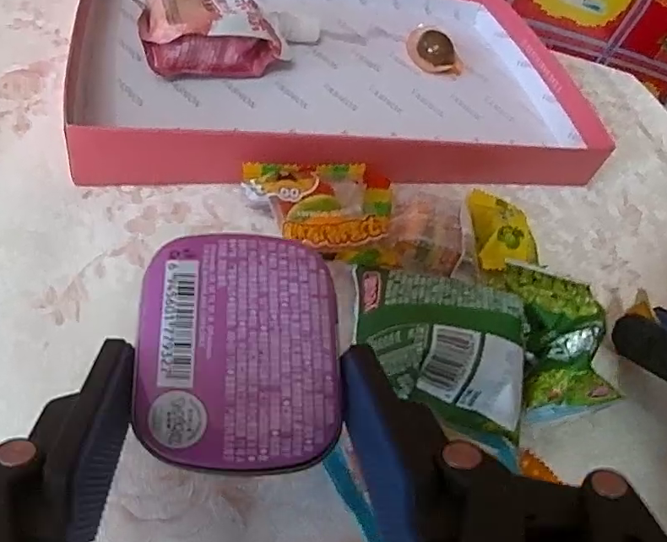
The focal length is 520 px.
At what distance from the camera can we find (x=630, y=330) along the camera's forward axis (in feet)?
0.641

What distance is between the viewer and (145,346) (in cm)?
10.9

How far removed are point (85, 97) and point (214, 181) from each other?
7.5cm

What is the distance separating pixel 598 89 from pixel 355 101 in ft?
0.785

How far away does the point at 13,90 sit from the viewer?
0.663 ft

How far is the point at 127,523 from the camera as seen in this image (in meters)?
0.129

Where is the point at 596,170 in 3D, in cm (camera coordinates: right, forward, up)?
(15.6, 26.9, 5.3)

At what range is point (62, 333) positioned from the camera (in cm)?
15.3

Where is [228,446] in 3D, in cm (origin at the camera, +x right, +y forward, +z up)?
(-2.1, 10.2, -3.7)

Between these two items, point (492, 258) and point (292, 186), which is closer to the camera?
point (292, 186)

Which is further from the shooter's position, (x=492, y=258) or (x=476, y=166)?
(x=476, y=166)

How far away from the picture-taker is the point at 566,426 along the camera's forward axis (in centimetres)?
19.0

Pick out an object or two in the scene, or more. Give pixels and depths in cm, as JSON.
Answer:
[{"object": "pink packet", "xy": [209, 38], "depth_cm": 21.6}, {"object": "yellow packet", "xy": [501, 232], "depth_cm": 21.5}, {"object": "purple tin", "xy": [235, 312], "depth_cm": 11.5}, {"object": "orange-and-green packet", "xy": [323, 211], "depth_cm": 18.3}, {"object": "small white sweet", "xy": [302, 29], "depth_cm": 26.5}, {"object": "pink box", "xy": [323, 156], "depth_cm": 20.3}]

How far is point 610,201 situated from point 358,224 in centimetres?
19.3

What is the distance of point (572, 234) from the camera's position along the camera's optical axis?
25.4 centimetres

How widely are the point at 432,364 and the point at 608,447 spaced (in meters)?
0.109

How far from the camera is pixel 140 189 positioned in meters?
0.194
